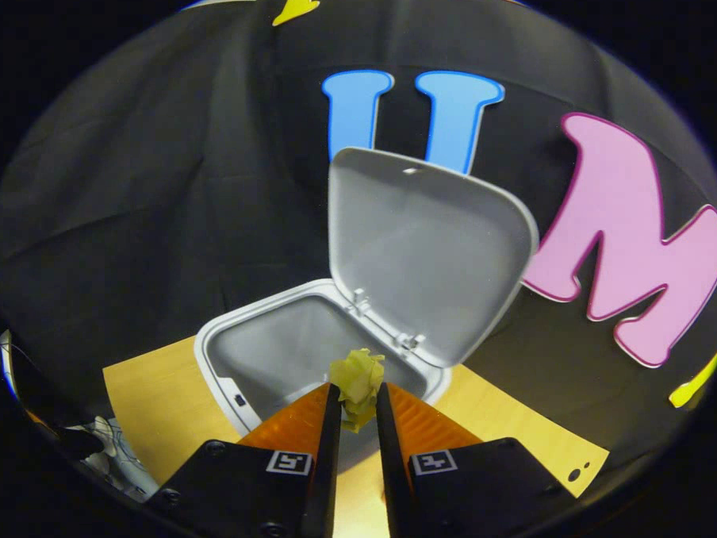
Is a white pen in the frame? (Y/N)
N
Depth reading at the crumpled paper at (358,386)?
12.4 cm
